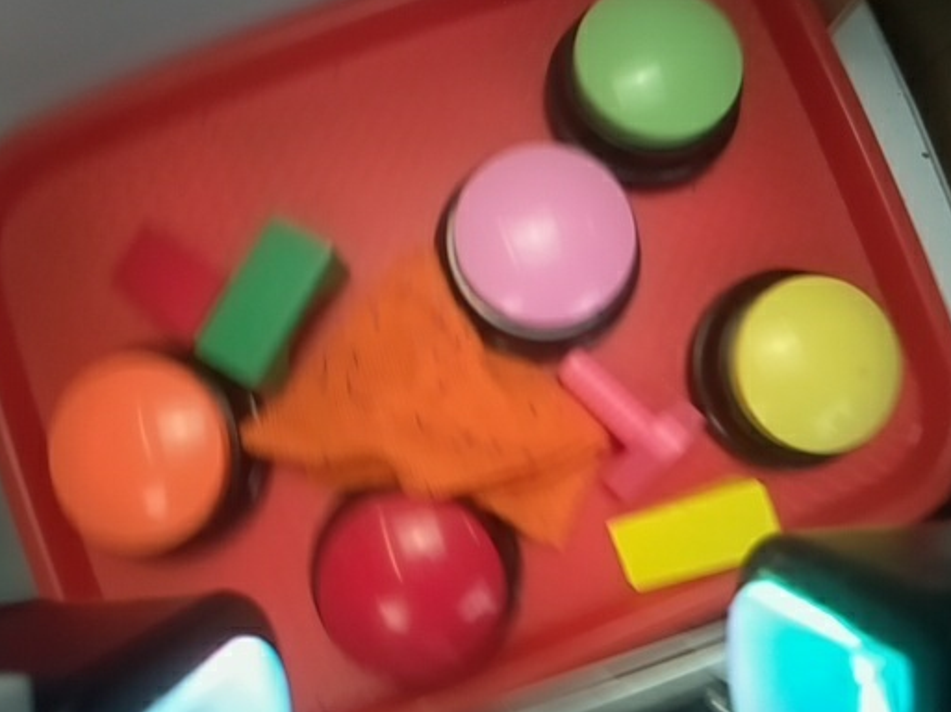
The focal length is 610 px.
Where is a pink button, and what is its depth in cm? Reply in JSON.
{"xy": [544, 241], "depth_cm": 23.0}
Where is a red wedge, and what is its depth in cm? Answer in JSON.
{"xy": [165, 279], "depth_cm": 25.0}
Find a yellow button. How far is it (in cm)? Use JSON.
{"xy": [816, 364], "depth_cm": 23.6}
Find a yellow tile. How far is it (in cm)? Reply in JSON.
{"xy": [692, 533], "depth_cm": 25.2}
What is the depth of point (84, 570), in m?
0.247
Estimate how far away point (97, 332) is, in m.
0.255
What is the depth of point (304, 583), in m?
0.251
